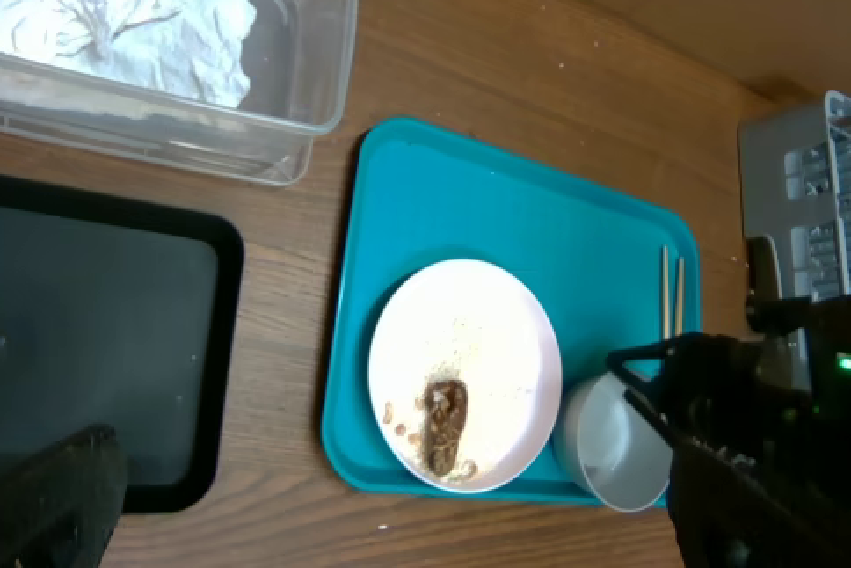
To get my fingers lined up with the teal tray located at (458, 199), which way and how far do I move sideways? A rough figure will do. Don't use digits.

five centimetres right

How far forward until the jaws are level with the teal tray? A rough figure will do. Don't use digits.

forty-two centimetres

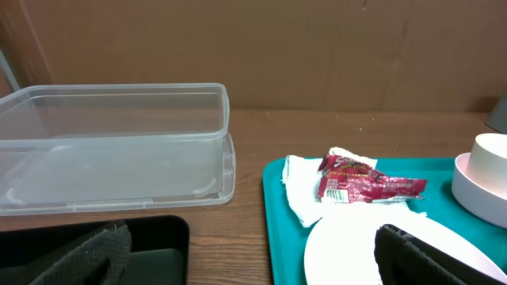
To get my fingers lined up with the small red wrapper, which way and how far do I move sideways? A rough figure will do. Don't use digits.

thirteen centimetres right

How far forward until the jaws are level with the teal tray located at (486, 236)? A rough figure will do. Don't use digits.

fifteen centimetres

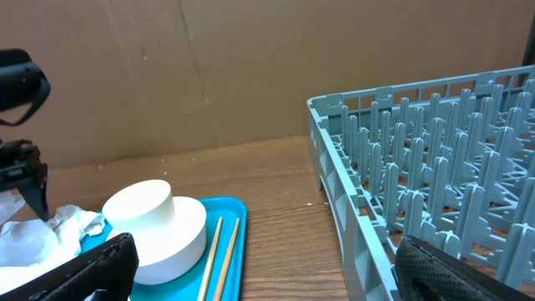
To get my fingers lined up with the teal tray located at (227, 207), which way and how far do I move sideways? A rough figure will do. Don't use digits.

six centimetres left

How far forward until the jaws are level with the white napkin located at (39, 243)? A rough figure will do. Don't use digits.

twenty-one centimetres

